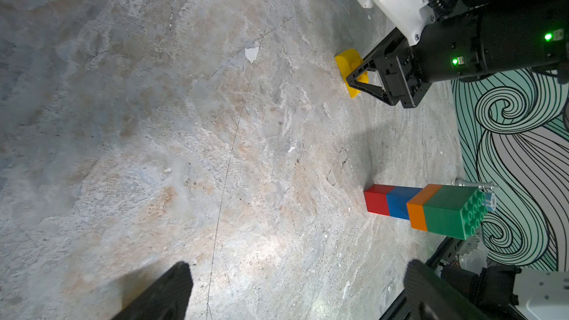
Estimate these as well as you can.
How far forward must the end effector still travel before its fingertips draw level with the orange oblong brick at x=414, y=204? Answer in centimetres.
14.2 cm or so.

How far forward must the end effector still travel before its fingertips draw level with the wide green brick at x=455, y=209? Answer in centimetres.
11.5 cm or so.

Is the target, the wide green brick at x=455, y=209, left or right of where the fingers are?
Right, no doubt.

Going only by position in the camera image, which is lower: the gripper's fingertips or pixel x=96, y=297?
Pixel x=96, y=297 is lower in the camera image.

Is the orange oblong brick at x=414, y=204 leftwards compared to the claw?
No

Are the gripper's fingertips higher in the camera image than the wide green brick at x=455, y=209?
No.

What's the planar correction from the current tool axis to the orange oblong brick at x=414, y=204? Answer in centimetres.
Move the gripper 14.2 cm right and 9.1 cm down.

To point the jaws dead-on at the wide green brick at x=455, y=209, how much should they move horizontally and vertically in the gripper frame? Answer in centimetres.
To center the wide green brick at x=455, y=209 on the tool axis, the gripper moves 16.8 cm right and 7.4 cm down.

